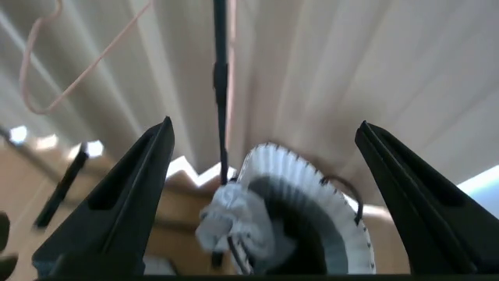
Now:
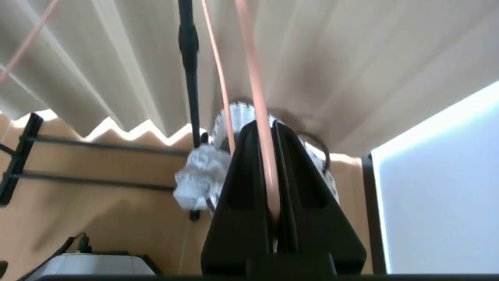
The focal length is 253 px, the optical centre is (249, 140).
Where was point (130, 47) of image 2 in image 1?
[171, 86]
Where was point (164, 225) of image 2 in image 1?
[185, 266]
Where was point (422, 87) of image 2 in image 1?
[469, 135]
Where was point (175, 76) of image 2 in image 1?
[209, 115]
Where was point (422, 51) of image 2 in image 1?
[464, 96]
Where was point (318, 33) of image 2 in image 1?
[350, 77]
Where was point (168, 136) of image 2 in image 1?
[198, 173]
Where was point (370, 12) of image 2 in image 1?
[403, 57]
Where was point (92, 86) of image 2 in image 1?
[134, 121]
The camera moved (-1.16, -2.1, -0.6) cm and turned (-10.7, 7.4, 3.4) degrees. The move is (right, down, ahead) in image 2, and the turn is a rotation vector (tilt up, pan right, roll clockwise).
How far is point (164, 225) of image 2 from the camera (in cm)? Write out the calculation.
Same point in image 1: (185, 266)
Lens distortion: small
Corrected for the turn = (185, 266) rotated by (10.7, -7.4, -3.4) degrees = (161, 219)
Shift in y = 219 - 225 = -6 px, too small to triangulate
Estimated depth ≈ 105.2 cm
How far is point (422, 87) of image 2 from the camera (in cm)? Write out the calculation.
Same point in image 1: (469, 135)
Lens distortion: small
Corrected for the turn = (469, 135) rotated by (10.7, -7.4, -3.4) degrees = (420, 78)
Shift in y = 78 - 87 = -9 px, too small to triangulate
Estimated depth ≈ 76.9 cm
